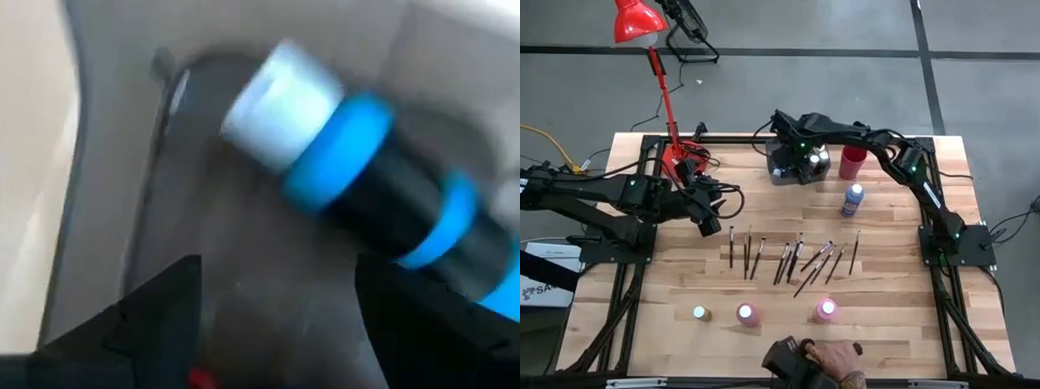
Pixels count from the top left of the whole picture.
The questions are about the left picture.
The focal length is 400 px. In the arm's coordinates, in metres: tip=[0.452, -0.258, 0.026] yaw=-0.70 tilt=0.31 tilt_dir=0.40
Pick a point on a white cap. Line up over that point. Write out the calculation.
White cap: at (283, 107)
Spot straight below the gripper: (268, 246)
Error right in the image ≈ -0.003 m
Error up in the image ≈ 0.042 m
Image right, in the arm's axes = (cos(yaw), sin(yaw)) = (cos(-0.70), sin(-0.70)) = (0.765, -0.644)
Image up, in the arm's axes = (-sin(yaw), cos(yaw)) = (0.644, 0.765)
Move = error right × image right + error up × image up = -0.003 × (0.765, -0.644) + 0.042 × (0.644, 0.765) = (0.025, 0.034) m
New position = tip + move = (0.452, -0.258) + (0.025, 0.034) = (0.477, -0.224) m
Distance to move = √(0.025² + 0.034²) = 0.042 m
Lined up to begin with (within 0.02 m)? 0.042 ≥ 0.02, so no
